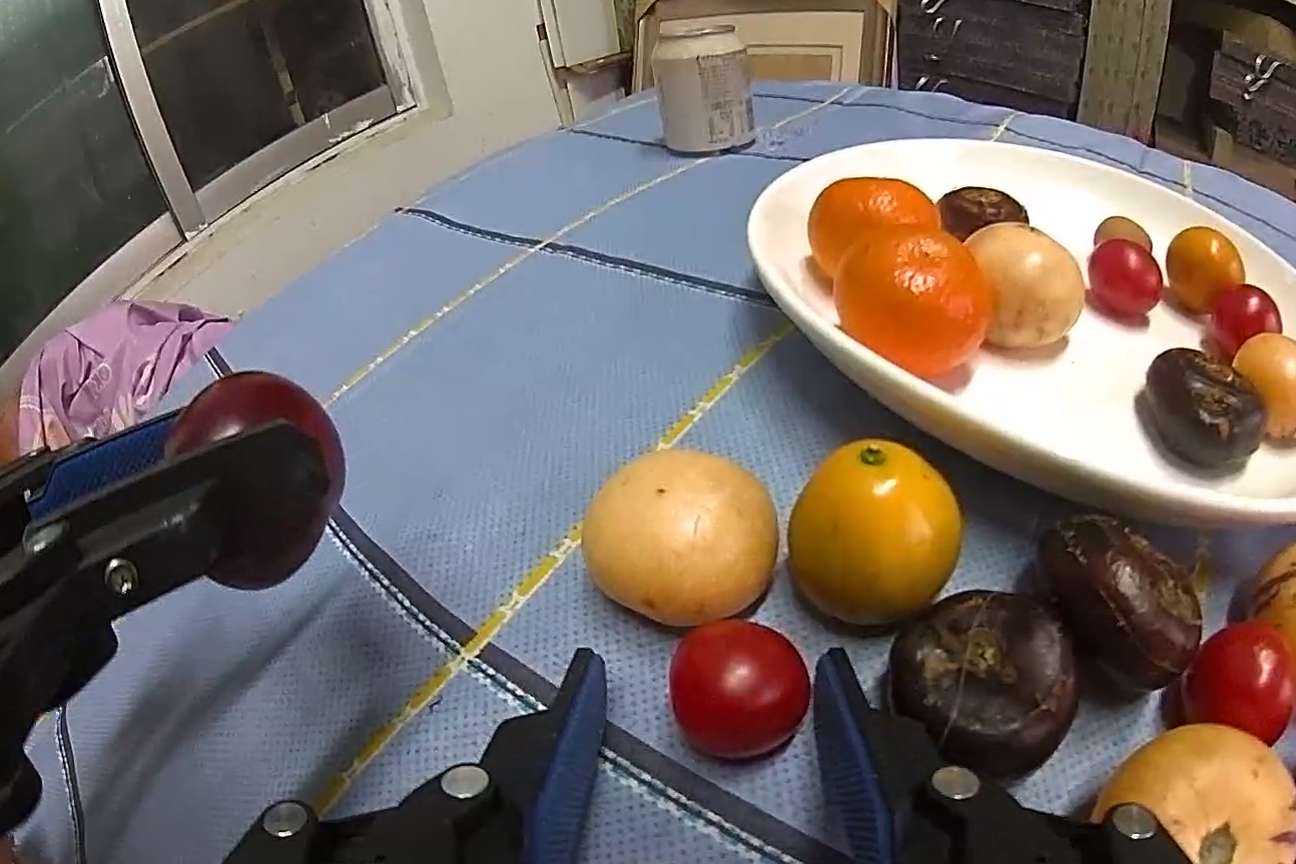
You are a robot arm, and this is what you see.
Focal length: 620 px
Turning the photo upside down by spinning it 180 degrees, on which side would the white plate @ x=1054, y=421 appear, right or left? Left.
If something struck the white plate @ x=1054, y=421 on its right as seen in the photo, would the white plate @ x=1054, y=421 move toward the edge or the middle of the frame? The middle.
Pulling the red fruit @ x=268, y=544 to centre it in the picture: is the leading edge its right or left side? Right.
